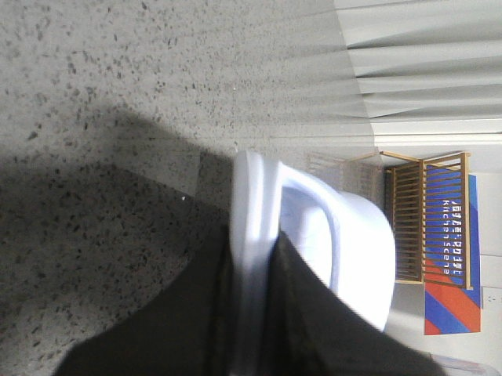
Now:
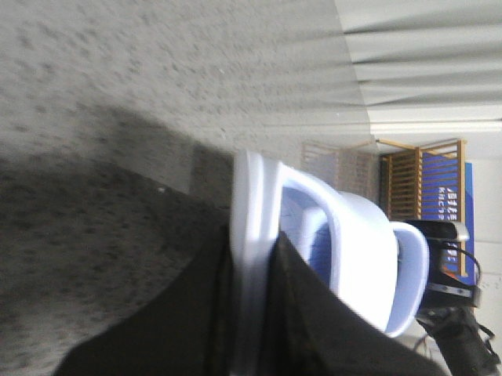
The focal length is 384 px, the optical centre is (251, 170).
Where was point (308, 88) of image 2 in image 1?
[314, 102]
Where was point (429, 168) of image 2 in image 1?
[433, 180]
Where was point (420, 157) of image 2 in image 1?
[424, 170]
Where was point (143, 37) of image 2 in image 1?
[166, 59]
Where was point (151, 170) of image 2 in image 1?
[171, 179]
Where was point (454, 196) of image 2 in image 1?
[458, 208]
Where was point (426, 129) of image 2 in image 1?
[429, 142]
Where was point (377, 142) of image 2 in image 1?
[381, 154]
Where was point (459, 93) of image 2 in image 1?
[461, 106]
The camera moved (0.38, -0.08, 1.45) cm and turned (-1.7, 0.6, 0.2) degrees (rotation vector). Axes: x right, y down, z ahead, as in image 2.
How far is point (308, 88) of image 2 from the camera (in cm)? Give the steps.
Match in image 1: (314, 102)
Lens distortion: small
Corrected for the turn = (314, 102) rotated by (1.7, -0.6, -0.2) degrees = (310, 90)
Shift in x = 310 − 308 = 2 px, too small to triangulate
Depth by eye ≈ 44.4 cm
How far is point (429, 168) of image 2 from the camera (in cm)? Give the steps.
Match in image 1: (433, 180)
Lens distortion: small
Corrected for the turn = (433, 180) rotated by (1.7, -0.6, -0.2) degrees = (428, 168)
Shift in x = 428 − 429 = -1 px, too small to triangulate
Depth by eye ≈ 129.3 cm
